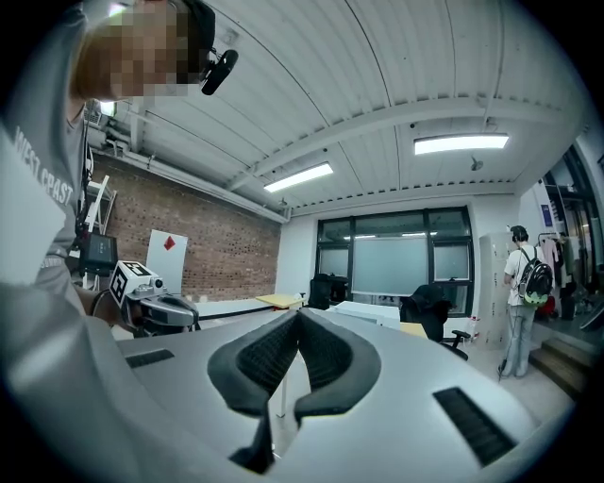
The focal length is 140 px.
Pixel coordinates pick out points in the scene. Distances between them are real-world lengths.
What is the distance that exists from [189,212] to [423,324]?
3855 millimetres

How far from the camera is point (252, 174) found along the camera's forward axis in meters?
2.164

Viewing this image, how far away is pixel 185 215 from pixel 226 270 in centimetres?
139.3

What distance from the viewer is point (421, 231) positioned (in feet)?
8.262

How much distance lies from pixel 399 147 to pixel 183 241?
3.285m

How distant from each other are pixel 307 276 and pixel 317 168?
2.541m

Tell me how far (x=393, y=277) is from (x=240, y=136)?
3.661 m

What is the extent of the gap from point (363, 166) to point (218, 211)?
288.9cm

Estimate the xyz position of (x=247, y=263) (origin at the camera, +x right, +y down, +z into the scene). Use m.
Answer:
(-1.329, 0.477, 3.334)

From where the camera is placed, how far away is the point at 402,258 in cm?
265.6

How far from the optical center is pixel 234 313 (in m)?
2.868

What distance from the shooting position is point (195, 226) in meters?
2.369

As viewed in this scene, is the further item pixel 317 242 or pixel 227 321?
pixel 317 242

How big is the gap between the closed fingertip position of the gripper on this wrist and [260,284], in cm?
381.7

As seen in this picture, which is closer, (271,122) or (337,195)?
(271,122)

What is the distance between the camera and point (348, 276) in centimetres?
318.8

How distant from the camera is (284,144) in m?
1.753

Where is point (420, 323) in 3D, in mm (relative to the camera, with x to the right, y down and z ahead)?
(1242, 838, 1158)

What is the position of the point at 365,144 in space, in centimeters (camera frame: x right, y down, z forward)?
(83.3, -131.7, 160.4)

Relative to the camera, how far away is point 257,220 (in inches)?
141.12

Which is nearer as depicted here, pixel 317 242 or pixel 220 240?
pixel 220 240

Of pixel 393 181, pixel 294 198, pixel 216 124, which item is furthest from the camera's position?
pixel 294 198

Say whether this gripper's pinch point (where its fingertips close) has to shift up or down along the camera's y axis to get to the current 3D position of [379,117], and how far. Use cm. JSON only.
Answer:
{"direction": "up", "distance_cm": 130.5}

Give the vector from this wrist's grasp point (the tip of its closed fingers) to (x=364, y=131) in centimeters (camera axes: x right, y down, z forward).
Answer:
(65.3, -122.7, 110.7)

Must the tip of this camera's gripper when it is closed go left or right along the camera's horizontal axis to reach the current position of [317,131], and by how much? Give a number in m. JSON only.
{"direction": "right", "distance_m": 0.187}

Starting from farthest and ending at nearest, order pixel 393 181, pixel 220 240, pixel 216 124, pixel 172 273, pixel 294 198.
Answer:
pixel 294 198
pixel 220 240
pixel 393 181
pixel 172 273
pixel 216 124

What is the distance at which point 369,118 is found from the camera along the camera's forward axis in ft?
3.661
